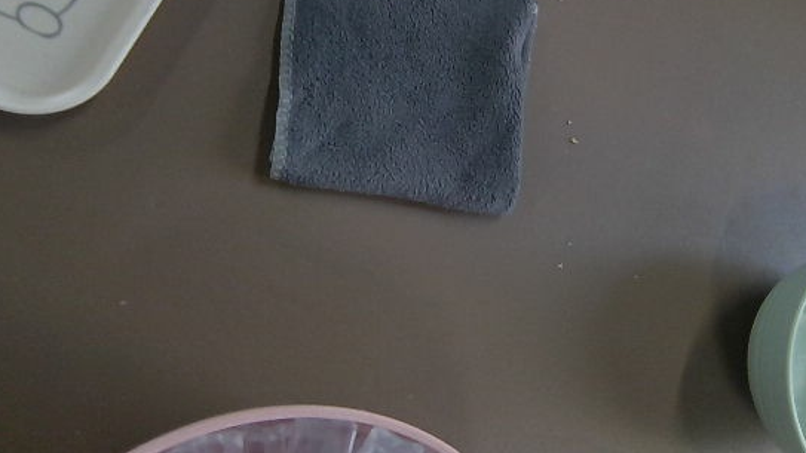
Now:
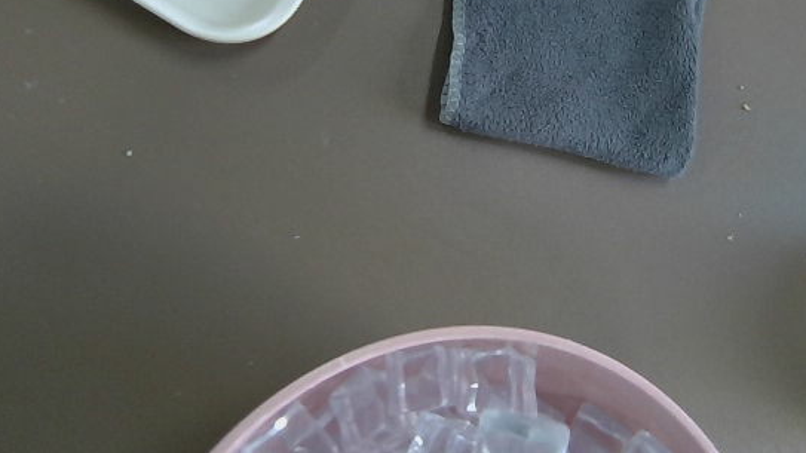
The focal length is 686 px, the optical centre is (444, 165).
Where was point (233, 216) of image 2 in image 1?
[57, 286]
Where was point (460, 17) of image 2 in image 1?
[287, 73]
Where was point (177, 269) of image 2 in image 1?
[0, 344]
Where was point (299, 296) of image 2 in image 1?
[130, 360]
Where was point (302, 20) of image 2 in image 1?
[122, 82]
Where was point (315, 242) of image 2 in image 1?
[145, 306]
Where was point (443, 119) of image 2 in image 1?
[271, 176]
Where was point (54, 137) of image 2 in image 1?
out of view
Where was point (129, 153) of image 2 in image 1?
out of view
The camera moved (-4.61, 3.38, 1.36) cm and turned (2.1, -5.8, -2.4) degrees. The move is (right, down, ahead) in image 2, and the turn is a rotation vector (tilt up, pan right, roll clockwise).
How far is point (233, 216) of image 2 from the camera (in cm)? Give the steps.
Same point in image 1: (57, 286)
Lens distortion: small
With the camera's turn undone = (57, 286) rotated by (-2.1, 5.8, 2.4) degrees = (137, 291)
Disparity in x = 137 - 233 = -96 px
Pixels from centre = 137 - 444 = -307 px
Depth = (focal length * move right - pixels from centre * move ahead) / disparity = (686 * (-4.61) - (-307) * 1.36) / (-96) = (-3162.46 - (-417.52)) / (-96) = -2744.94 / (-96) = 28.6 cm
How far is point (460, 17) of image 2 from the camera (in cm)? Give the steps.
Same point in image 1: (287, 73)
Lens distortion: small
With the camera's turn undone = (287, 73) rotated by (-2.1, 5.8, 2.4) degrees = (363, 95)
Disparity in x = 363 - 460 = -97 px
Pixels from centre = 363 - 444 = -81 px
Depth = (focal length * move right - pixels from centre * move ahead) / disparity = (686 * (-4.61) - (-81) * 1.36) / (-97) = (-3162.46 - (-110.16)) / (-97) = -3052.3 / (-97) = 31.5 cm
